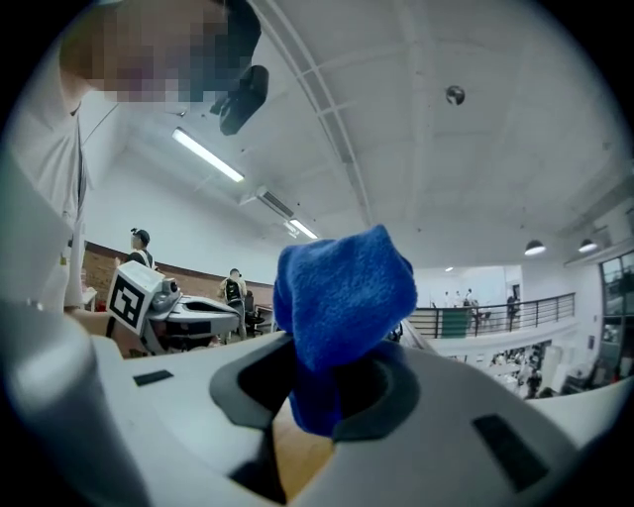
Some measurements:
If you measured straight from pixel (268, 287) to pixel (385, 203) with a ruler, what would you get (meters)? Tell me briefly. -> Close to 4.26m.
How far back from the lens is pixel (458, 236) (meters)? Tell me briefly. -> 3.19m or so.
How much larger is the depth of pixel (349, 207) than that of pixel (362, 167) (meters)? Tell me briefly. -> Close to 1.10m.
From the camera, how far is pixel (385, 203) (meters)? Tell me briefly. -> 3.45m.
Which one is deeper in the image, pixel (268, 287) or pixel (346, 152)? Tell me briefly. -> Pixel (268, 287) is further.
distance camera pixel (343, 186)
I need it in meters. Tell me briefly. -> The depth is 2.87m.
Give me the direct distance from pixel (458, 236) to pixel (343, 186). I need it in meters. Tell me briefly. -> Estimated: 3.42m.
